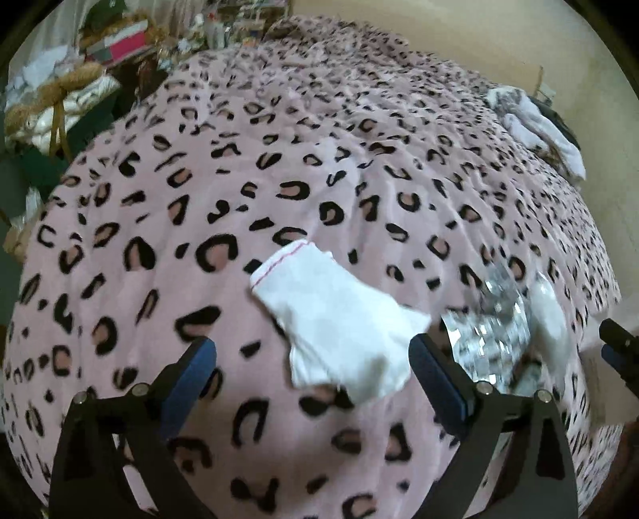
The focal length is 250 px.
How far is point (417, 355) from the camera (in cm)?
9.7
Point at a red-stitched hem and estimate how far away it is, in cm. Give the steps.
Location: (277, 262)
Edges: (252, 285), (304, 242)
Span in the image = sqrt((304 - 252)^2 + (285 - 242)^2) = 67 px
Real span: about 5.0 cm
Depth = focal length * real span / span in the image = 250 * 5.0 / 67 = 18.7 cm
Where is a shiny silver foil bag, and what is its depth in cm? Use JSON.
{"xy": [491, 331], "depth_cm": 15.6}
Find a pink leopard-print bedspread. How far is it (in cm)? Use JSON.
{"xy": [279, 159], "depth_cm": 27.1}
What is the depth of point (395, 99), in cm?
43.9
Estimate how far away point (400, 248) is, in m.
0.23
